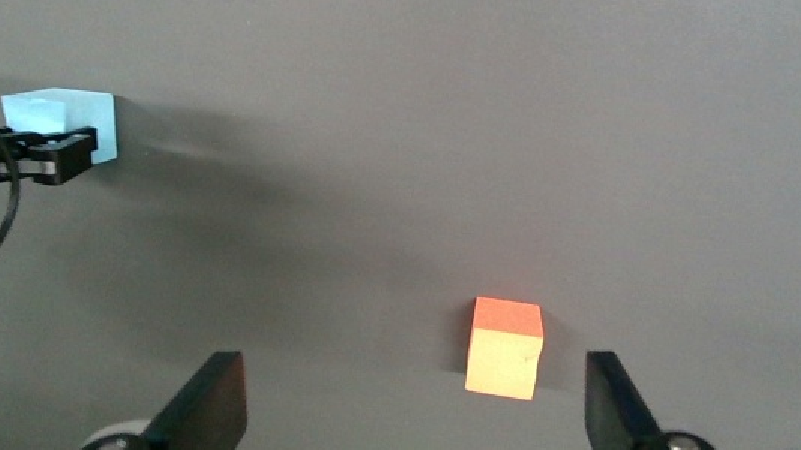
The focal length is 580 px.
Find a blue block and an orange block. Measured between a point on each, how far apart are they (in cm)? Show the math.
Blue block: at (50, 111), depth ≈ 48.2 cm
Orange block: at (506, 344), depth ≈ 49.3 cm
Offset in the image plane ≈ 43.1 cm
Depth offset = 49.3 - 48.2 = 1.1 cm
Total distance = sqrt(offset in the image plane^2 + depth offset^2) = sqrt(43.1^2 + 1.1^2) = 43.1 cm
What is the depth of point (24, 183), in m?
0.56
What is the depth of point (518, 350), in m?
0.49
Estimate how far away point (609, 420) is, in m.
0.12
